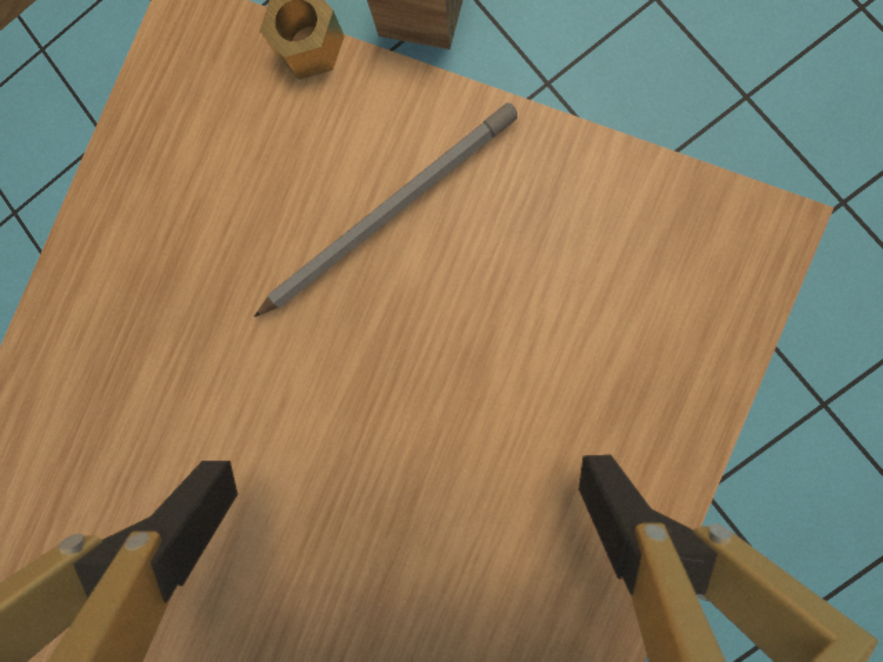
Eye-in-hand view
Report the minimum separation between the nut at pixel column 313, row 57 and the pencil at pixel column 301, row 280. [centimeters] 5.8cm
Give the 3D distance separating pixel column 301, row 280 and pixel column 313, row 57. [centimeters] 8.6cm
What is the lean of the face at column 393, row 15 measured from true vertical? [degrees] 0°
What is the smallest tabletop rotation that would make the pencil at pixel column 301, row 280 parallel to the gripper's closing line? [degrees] 37°
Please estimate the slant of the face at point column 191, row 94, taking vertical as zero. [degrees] 90°
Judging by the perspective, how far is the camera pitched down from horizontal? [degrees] 84°
